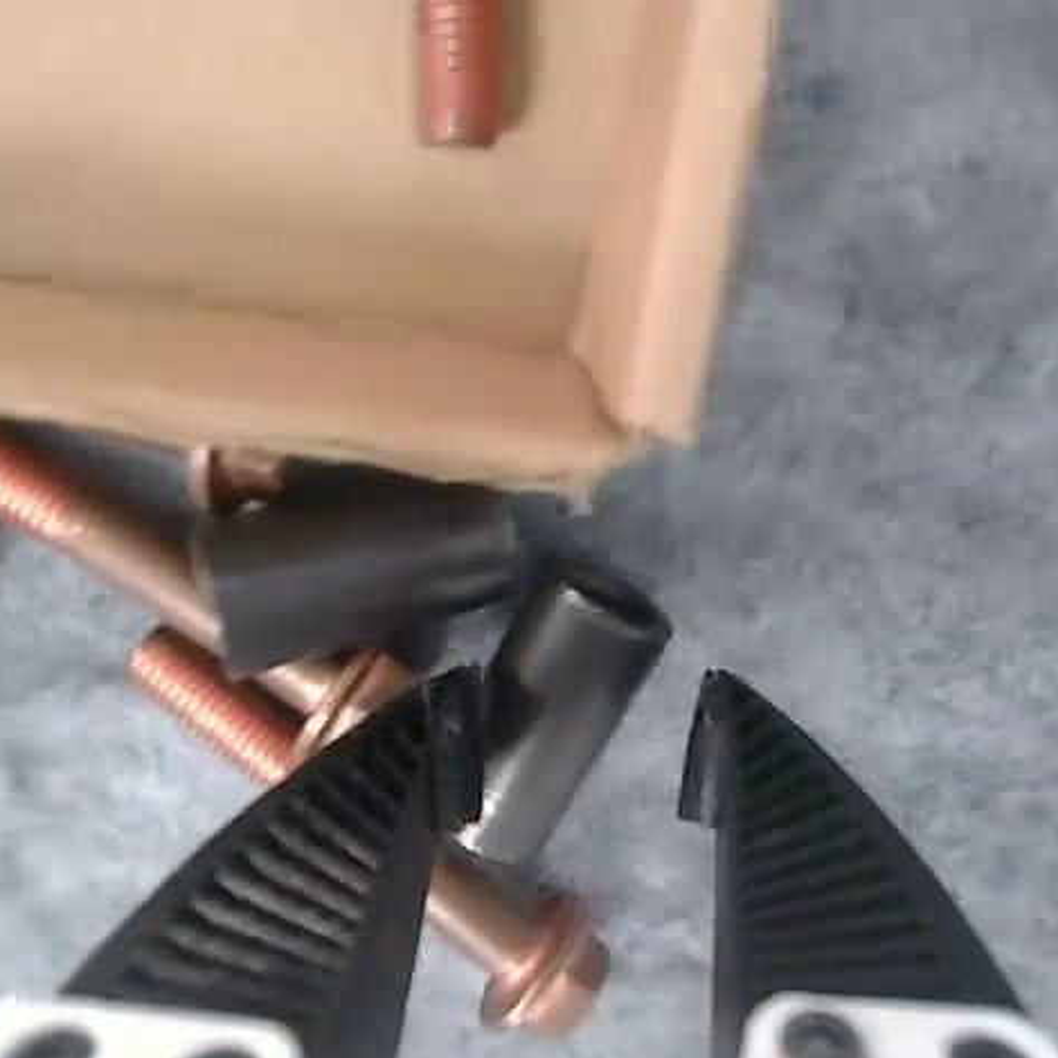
Numbering them 1 and 2 from the right in this photo, which gets number 1, the black sleeve @ (361, 579) or the grey sleeve @ (561, 669)? Answer: The grey sleeve
Was the camera aimed too far left to have the black sleeve @ (361, 579) centred? Answer: No
